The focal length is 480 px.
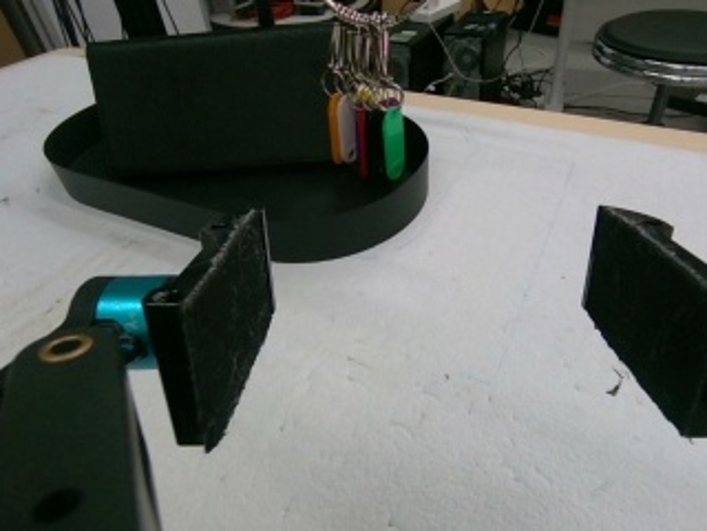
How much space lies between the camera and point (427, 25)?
159.9 centimetres

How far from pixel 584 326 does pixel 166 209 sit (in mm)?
243

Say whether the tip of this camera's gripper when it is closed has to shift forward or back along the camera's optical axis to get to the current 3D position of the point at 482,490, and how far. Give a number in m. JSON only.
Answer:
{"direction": "forward", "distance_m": 0.058}

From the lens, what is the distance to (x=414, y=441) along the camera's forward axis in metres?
0.19

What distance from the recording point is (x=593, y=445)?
17.7cm

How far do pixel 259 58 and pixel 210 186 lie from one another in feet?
0.31

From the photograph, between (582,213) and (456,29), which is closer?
(582,213)

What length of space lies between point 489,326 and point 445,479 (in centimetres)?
7.9

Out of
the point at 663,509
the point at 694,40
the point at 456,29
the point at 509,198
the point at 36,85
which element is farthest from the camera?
the point at 456,29

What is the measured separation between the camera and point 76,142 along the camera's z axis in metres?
0.40

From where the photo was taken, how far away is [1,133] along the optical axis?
0.46m

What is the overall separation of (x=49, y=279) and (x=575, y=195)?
12.75 inches

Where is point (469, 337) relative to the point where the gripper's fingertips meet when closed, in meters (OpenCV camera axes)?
(0.037, 0.025, 0.111)

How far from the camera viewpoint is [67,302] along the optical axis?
0.27 metres

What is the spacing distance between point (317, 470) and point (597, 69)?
2.33m

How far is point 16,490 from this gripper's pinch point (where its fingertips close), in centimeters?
8.1

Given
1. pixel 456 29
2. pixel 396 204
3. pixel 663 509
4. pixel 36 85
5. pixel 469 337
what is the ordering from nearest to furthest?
pixel 663 509, pixel 469 337, pixel 396 204, pixel 36 85, pixel 456 29

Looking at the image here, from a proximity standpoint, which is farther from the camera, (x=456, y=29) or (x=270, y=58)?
(x=456, y=29)

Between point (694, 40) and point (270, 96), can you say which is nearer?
point (270, 96)

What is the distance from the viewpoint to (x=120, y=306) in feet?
0.28

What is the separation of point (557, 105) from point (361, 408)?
69.93 inches

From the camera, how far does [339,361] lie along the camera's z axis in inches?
8.71

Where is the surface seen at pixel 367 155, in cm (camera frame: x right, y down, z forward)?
(1.1, -7.6, 33.2)

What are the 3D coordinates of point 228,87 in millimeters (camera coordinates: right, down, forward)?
(-86, -124, 340)

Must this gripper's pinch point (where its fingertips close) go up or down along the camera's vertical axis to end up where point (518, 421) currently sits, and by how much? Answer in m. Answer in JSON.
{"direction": "down", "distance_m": 0.054}

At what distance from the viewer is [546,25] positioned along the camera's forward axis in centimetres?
239.8

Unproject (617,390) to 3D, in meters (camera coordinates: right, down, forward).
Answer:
(0.111, 0.053, 0.193)
